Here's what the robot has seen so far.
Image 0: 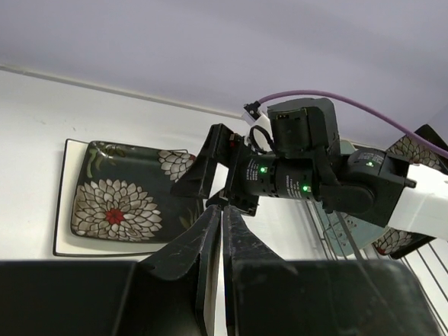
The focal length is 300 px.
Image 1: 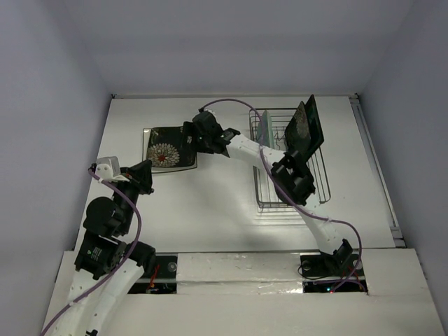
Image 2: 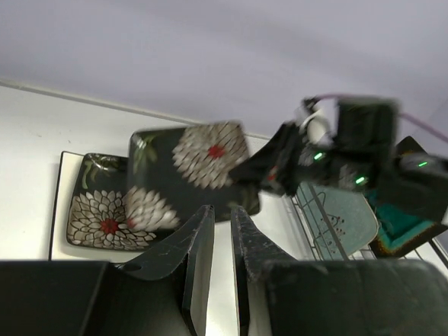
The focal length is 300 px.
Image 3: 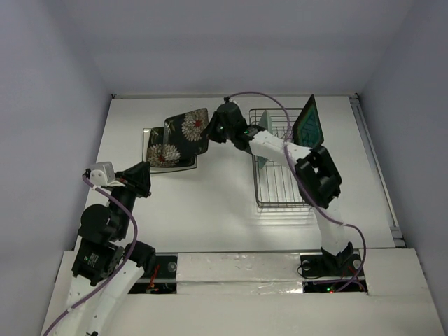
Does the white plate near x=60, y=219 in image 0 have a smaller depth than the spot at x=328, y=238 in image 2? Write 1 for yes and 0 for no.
1
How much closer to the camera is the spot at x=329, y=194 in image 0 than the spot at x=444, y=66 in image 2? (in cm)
48.2
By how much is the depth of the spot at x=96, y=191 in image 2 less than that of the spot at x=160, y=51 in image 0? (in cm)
17.5
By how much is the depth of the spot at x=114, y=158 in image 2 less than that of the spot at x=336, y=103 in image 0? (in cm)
29.8
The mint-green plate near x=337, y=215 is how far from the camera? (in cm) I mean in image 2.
54.4
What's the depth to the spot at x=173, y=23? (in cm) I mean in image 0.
61.9
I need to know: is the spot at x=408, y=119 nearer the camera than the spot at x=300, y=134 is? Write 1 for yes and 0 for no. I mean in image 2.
0
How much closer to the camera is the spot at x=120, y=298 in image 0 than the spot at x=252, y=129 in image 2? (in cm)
81.4
